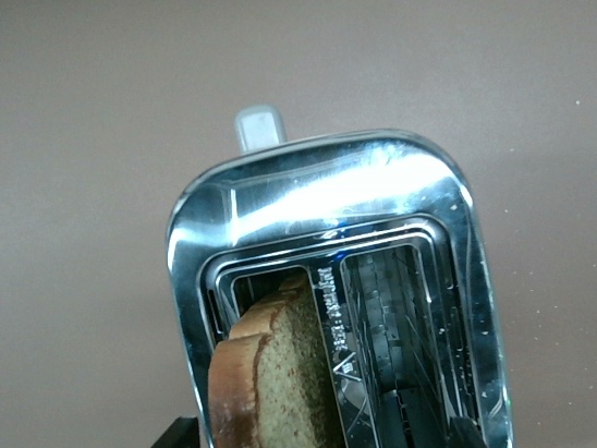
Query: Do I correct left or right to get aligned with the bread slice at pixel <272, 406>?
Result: That's left.
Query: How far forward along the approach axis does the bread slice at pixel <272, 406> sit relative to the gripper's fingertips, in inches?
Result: 0.4 inches ahead.
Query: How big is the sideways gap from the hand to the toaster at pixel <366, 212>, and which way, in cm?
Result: It comes to 1.7 centimeters right.
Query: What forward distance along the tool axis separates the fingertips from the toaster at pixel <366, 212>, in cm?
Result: It's 3.4 centimeters.
